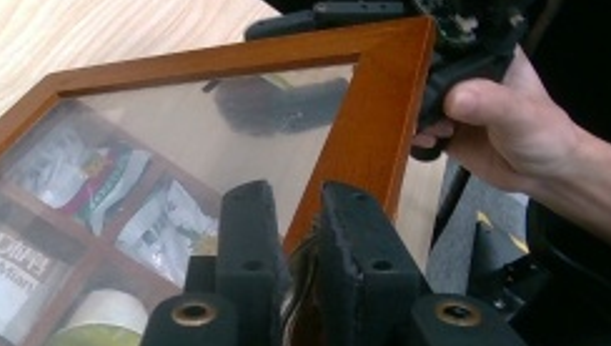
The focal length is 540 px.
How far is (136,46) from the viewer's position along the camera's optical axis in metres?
0.40

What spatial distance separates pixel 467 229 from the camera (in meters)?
1.65

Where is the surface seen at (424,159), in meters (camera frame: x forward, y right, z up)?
(0.364, 0.076, 0.009)

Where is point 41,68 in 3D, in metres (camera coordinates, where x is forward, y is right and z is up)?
(0.341, -0.174, 0.069)

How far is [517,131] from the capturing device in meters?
0.31

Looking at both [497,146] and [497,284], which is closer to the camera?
[497,146]

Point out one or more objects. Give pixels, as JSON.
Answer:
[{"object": "glass lid", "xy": [126, 144]}]

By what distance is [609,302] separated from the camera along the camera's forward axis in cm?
42.9

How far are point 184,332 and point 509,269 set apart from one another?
1.66 meters

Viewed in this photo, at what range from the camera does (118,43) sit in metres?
0.39

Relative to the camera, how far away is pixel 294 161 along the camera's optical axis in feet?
0.57

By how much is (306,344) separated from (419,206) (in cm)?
38.8

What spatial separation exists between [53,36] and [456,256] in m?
1.37

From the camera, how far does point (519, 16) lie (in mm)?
271

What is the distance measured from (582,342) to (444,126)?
0.28 metres

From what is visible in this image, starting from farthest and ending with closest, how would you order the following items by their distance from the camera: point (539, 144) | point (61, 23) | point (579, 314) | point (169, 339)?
point (579, 314), point (61, 23), point (539, 144), point (169, 339)

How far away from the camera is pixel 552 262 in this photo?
1.395 ft
